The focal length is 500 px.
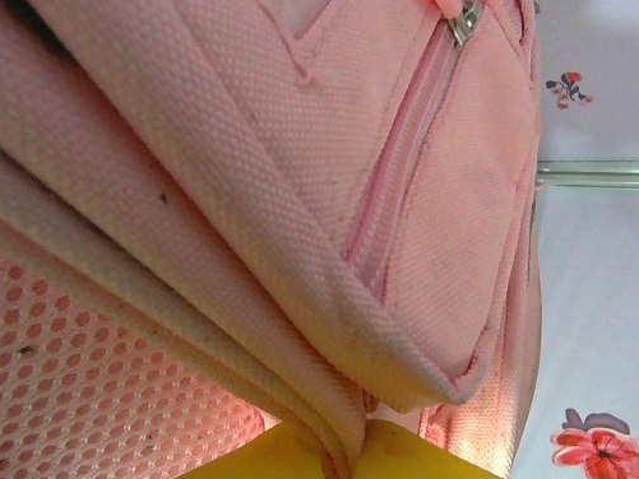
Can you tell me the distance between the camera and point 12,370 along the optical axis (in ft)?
0.32

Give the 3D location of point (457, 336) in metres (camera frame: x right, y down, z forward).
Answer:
(0.026, 0.018, 0.092)

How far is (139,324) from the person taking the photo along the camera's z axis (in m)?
0.06

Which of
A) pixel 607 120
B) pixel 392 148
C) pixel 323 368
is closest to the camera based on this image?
pixel 323 368

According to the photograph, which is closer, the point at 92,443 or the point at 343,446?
the point at 343,446

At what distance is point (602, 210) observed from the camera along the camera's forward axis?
26.65 inches

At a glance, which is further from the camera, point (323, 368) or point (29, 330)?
point (29, 330)

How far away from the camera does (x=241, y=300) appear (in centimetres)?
6.3

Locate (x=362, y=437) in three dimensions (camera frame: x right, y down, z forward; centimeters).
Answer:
(0.7, 3.0, 7.4)

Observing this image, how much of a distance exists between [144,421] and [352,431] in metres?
0.06

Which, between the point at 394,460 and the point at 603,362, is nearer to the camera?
the point at 394,460

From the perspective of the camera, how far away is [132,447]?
11.3 centimetres

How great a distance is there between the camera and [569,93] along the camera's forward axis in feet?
1.82

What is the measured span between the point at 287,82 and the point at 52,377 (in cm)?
7.8

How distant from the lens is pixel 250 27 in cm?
6.5

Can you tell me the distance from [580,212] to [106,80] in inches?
29.49

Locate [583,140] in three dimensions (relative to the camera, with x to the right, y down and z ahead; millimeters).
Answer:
(340, -127, 637)

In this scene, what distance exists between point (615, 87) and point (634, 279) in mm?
254

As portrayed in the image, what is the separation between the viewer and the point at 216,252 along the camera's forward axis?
0.06 meters

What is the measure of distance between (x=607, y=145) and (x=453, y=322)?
2.150ft

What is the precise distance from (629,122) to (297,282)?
646 mm

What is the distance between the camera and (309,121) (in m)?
0.07

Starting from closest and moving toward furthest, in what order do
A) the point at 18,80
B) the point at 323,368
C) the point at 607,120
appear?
the point at 18,80 < the point at 323,368 < the point at 607,120
